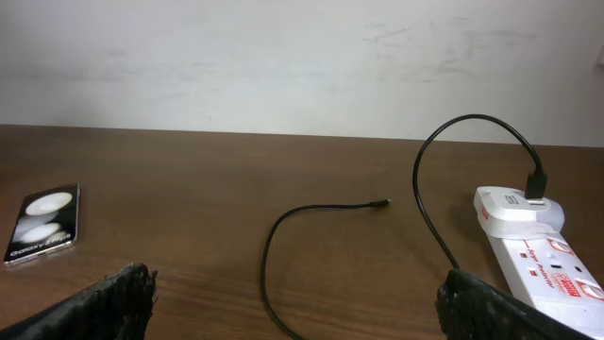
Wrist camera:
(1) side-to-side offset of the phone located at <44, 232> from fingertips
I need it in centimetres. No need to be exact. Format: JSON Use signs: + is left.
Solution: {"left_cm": 33}
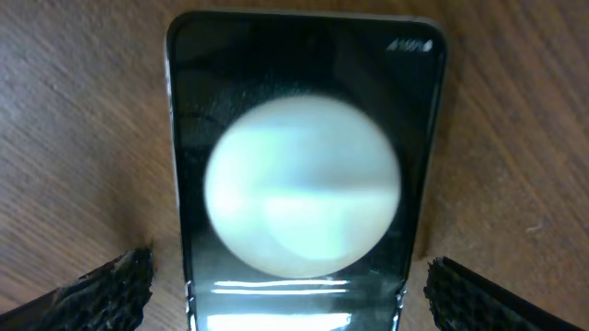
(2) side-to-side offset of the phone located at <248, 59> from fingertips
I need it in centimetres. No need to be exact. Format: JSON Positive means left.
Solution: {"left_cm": 1}
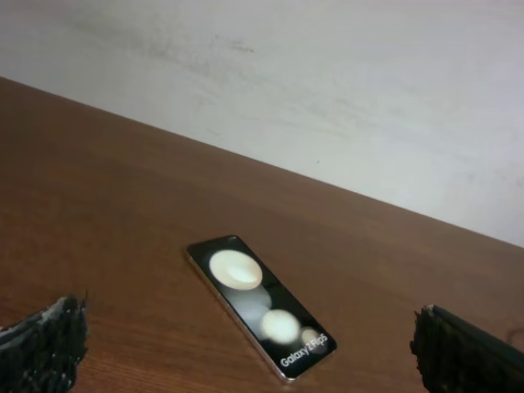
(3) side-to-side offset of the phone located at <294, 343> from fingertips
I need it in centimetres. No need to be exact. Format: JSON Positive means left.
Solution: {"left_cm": -3}
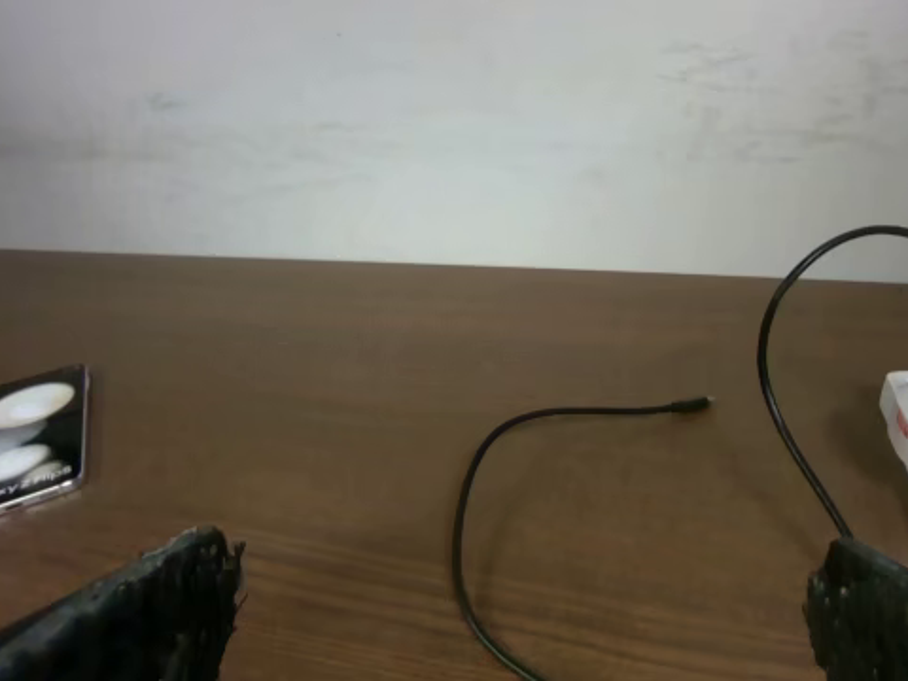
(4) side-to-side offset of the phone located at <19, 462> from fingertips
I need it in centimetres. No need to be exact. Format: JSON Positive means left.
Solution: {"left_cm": 33}
